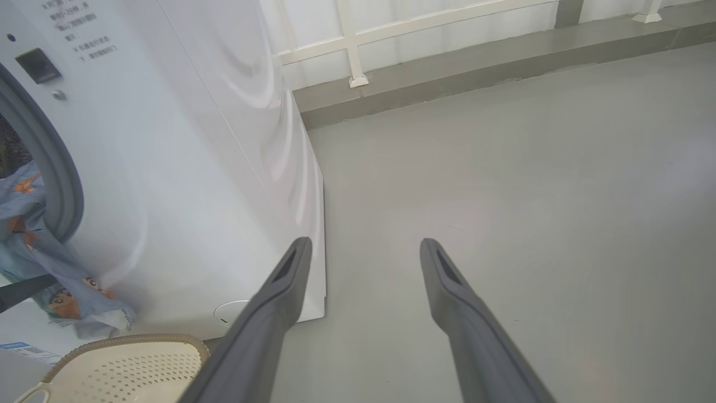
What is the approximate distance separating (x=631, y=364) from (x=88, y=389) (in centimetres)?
84.0

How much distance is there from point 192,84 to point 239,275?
9.50 inches

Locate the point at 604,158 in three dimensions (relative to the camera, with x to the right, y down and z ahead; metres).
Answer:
(0.614, -0.165, 0.655)

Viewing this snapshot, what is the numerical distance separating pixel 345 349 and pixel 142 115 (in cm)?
43.0

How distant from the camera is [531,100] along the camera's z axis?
0.894 metres

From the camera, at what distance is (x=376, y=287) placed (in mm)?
546

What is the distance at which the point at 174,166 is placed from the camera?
25.0cm

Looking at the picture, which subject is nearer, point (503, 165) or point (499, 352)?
point (499, 352)

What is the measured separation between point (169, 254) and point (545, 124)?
973 millimetres

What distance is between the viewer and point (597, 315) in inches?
16.66

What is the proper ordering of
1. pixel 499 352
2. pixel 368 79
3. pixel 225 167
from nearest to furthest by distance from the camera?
1. pixel 499 352
2. pixel 225 167
3. pixel 368 79

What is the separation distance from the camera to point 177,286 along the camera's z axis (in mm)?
378

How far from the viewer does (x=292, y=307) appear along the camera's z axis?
0.086m

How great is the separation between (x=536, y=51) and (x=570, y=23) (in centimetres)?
34.0

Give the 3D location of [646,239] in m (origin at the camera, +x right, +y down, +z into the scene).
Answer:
(0.546, 0.029, 0.490)

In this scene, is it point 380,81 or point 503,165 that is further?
point 380,81

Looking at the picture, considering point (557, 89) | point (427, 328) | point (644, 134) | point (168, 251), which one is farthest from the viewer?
point (557, 89)

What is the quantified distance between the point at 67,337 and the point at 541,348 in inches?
30.82

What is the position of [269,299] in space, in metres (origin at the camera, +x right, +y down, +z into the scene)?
(-0.025, 0.022, 0.078)

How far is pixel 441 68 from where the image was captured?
1033 millimetres

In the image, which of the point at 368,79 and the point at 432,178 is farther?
the point at 368,79

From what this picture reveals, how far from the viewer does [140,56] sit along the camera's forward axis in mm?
187

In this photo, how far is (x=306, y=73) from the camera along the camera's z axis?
1.142 metres
